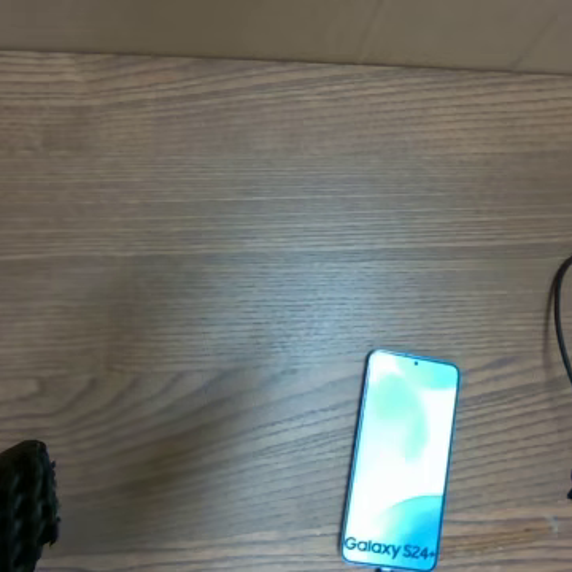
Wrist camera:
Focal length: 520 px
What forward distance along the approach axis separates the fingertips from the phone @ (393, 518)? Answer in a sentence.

The forward offset of the phone @ (393, 518) from the gripper's fingertips along the gripper's axis is 19.9 centimetres.

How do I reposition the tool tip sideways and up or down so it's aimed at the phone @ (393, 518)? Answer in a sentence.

For the TCP to aim directly at the phone @ (393, 518), the required in-plane correction is 6.6 centimetres to the right and 25.3 centimetres down.

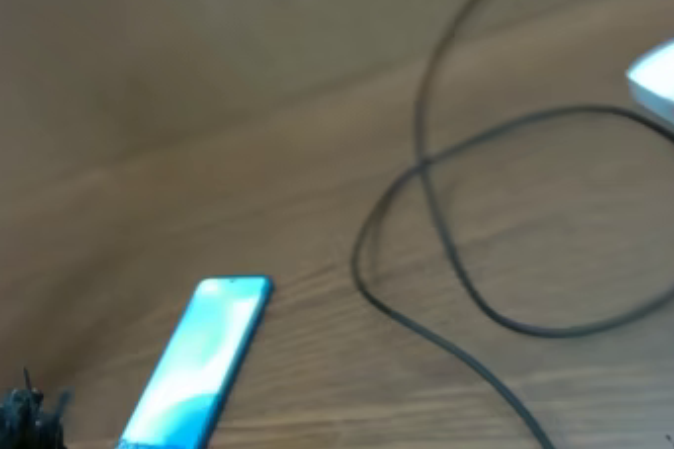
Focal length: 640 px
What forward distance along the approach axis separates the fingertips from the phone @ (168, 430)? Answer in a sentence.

The forward offset of the phone @ (168, 430) from the gripper's fingertips along the gripper's axis is 26.3 centimetres.

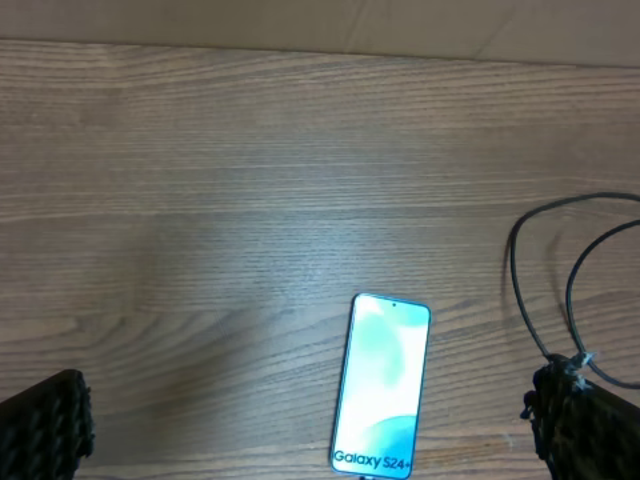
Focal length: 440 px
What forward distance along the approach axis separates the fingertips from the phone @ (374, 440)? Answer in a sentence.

The forward offset of the phone @ (374, 440) from the gripper's fingertips along the gripper's axis is 19.6 centimetres.

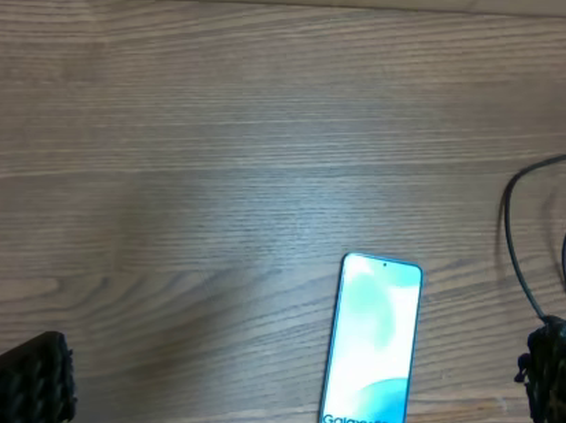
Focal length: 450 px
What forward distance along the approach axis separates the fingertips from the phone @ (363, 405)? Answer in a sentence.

The forward offset of the phone @ (363, 405) from the gripper's fingertips along the gripper's axis is 19.5 centimetres.

